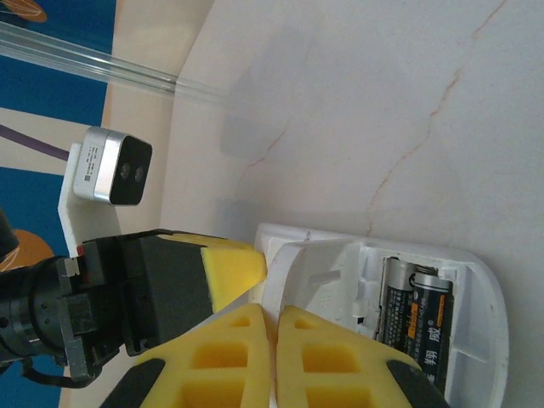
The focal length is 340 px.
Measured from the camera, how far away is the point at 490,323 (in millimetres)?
90

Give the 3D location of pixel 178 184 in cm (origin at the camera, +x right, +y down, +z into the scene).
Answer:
(-14.9, -3.2, 53.9)

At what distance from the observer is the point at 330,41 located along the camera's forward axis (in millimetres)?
190

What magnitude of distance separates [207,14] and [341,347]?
1.814 feet

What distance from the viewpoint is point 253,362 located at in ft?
0.207

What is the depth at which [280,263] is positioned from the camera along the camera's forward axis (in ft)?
0.291

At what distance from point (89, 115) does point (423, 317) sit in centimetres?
72.4

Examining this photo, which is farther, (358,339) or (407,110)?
(407,110)

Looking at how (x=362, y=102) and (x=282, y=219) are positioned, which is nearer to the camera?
(x=362, y=102)

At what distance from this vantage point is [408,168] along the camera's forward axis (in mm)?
128

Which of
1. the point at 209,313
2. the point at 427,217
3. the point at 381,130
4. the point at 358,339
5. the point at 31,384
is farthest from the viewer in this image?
the point at 31,384

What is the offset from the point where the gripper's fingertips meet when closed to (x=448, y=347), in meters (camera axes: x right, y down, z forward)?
(0.049, 0.007, 0.000)

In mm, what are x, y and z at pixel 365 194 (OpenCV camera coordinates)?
(42, -4, 148)

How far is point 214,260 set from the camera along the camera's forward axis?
172mm

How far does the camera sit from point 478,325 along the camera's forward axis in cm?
9.1

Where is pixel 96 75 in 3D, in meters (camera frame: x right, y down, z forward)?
(-0.352, -0.261, 0.671)

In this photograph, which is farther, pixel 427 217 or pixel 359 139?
pixel 359 139

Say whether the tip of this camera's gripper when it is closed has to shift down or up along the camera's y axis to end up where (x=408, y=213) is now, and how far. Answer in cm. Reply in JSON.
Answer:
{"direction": "up", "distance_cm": 3.0}

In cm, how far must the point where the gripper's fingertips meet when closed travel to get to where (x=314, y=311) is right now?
1.4

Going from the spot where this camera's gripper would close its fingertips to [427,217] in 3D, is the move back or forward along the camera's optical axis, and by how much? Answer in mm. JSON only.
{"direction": "forward", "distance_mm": 24}

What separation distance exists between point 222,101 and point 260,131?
132 millimetres

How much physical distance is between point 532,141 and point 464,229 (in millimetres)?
31

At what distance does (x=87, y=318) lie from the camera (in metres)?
0.157

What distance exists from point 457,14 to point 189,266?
158 millimetres

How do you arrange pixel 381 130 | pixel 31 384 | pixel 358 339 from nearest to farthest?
pixel 358 339 → pixel 381 130 → pixel 31 384

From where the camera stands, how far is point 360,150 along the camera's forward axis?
15.5cm

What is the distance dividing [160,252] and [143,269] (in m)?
0.014
